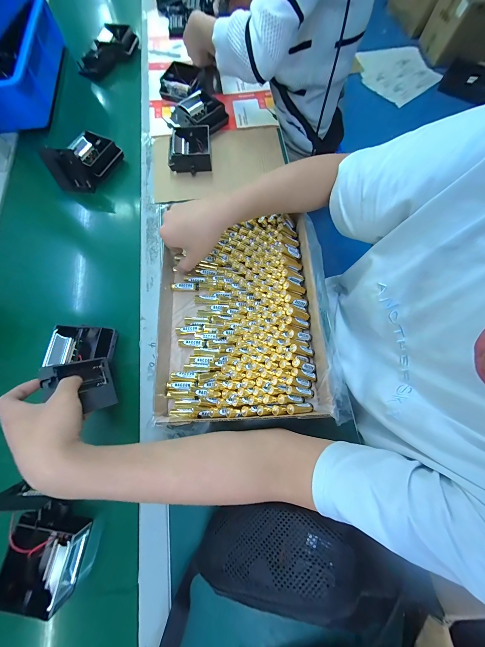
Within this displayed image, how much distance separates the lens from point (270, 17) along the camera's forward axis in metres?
0.390

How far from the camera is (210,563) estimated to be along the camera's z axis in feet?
0.927

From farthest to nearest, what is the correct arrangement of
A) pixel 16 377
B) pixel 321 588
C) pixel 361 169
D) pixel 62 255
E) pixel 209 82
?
pixel 62 255 → pixel 209 82 → pixel 16 377 → pixel 361 169 → pixel 321 588

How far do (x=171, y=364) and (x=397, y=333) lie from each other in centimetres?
33.6

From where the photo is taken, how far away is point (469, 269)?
198 mm

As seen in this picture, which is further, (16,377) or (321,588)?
(16,377)

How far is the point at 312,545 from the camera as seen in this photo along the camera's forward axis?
250 mm

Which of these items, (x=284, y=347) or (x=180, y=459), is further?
(x=284, y=347)

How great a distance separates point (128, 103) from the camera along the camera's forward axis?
2.318ft

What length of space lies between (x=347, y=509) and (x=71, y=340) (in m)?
0.454

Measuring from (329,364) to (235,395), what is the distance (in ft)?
0.482

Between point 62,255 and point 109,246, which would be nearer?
point 62,255

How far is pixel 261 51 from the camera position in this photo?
0.412 meters

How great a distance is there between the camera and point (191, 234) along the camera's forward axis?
347 millimetres

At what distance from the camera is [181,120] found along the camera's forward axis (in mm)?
540

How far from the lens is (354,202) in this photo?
32.4 cm

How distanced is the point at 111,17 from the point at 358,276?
7.254ft

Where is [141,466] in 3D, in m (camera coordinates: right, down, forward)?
(-0.108, 0.153, 0.241)

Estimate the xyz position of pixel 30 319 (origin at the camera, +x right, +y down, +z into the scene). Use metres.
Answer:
(-0.557, -0.012, 0.593)

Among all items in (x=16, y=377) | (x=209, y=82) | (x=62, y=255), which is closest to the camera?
(x=16, y=377)

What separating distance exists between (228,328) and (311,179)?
0.286 metres

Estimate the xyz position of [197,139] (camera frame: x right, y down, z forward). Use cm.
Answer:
(-10.2, -41.5, 51.0)

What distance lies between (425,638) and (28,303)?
0.966 meters
